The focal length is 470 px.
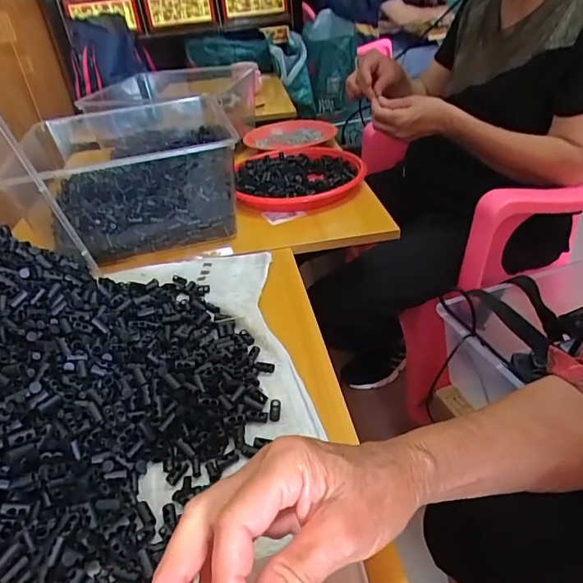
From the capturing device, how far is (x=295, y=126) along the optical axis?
1056 millimetres

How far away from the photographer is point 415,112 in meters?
0.745

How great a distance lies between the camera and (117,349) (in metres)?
0.423

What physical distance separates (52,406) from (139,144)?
0.827 meters

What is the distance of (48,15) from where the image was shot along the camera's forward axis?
1.601 metres

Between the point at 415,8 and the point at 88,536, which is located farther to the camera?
the point at 415,8

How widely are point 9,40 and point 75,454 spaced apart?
1.789 meters

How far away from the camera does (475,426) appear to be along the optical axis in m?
0.302

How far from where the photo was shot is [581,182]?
0.741 m

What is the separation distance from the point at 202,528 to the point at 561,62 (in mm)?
811

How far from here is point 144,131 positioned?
100.8 centimetres

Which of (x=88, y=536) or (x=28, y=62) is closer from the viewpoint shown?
(x=88, y=536)

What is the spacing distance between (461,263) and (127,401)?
22.97 inches

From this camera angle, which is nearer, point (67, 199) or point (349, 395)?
point (67, 199)

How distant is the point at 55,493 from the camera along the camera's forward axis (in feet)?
1.120

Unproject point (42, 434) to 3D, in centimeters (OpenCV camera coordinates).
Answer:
(-18.8, 10.8, 35.2)

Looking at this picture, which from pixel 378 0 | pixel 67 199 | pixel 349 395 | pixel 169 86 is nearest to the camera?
pixel 67 199

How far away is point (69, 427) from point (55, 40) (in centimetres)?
167.6

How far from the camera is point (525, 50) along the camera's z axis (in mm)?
769

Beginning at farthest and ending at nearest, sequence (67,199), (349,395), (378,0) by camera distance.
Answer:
(378,0)
(349,395)
(67,199)

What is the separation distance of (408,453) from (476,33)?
0.872m

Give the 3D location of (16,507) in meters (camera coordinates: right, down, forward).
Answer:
(-0.188, 0.148, 0.319)

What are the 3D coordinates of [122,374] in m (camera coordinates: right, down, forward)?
(-0.146, 0.072, 0.404)
